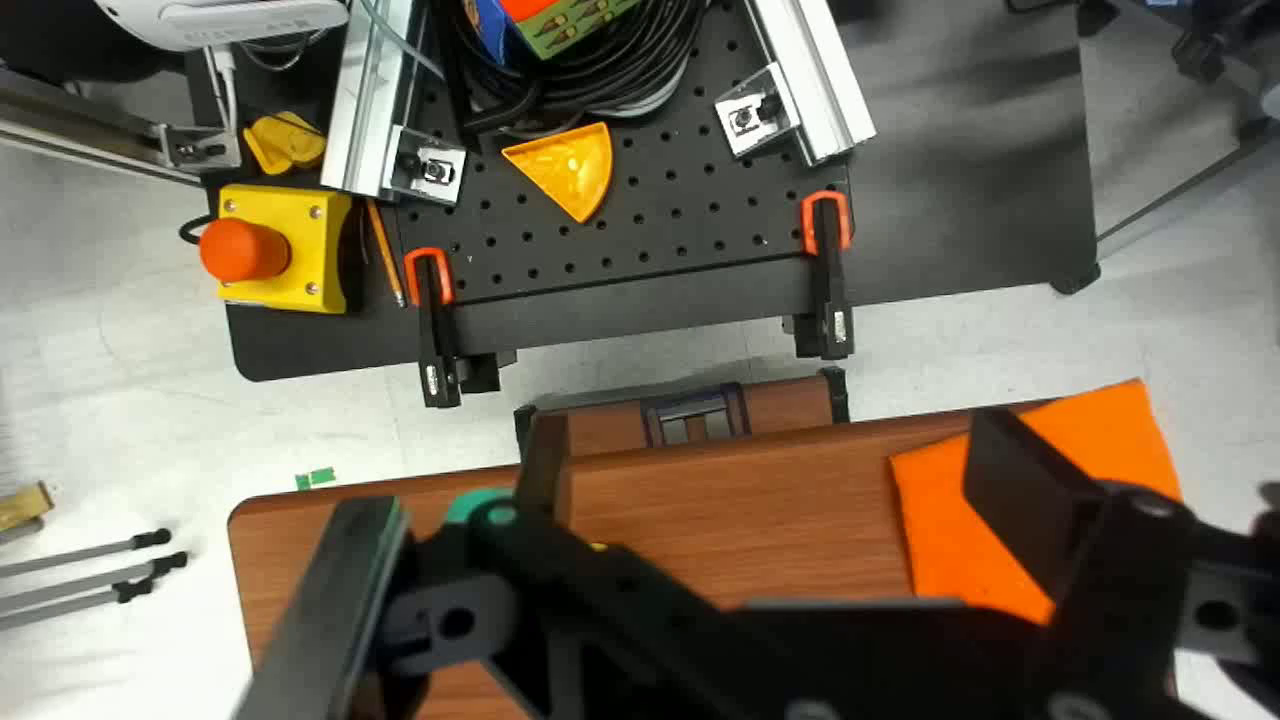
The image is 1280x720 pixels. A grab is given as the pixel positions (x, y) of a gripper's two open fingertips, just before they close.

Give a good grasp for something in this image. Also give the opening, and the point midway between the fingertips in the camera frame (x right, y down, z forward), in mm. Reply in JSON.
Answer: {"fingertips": [[253, 299], [254, 204]], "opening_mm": 58, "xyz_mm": [-238, -67, 452]}

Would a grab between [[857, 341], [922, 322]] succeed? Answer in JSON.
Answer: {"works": false, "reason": "finger_hits_object"}

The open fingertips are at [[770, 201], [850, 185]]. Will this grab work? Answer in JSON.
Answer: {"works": false, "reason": "slips"}

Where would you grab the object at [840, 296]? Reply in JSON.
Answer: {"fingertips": [[797, 279], [854, 272]]}

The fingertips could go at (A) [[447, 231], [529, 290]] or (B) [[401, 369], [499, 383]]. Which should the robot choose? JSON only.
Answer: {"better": "B", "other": "misses"}

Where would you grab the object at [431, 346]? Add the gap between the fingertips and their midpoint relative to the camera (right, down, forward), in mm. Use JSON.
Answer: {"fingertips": [[414, 329], [465, 322]], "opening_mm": 36, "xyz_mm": [-138, -24, 501]}

